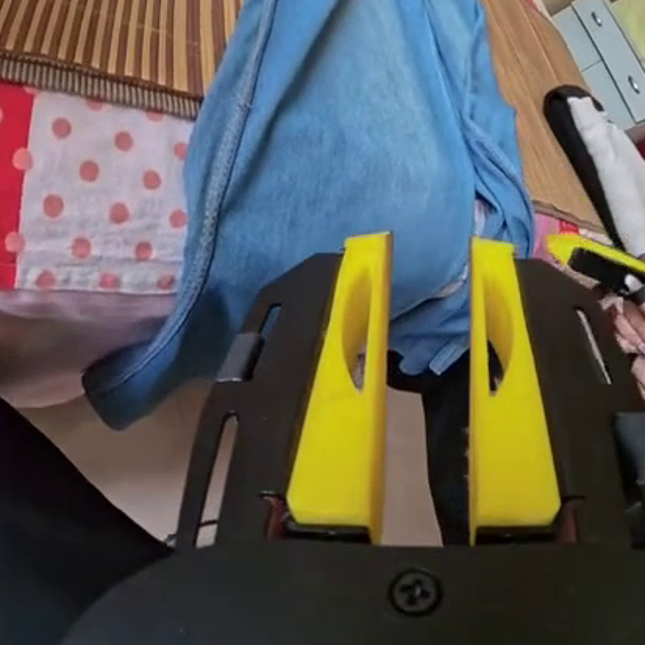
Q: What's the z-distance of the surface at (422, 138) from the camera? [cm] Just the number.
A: 40.5
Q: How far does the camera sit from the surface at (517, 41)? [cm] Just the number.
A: 89.8
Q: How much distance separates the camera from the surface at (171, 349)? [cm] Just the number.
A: 31.6
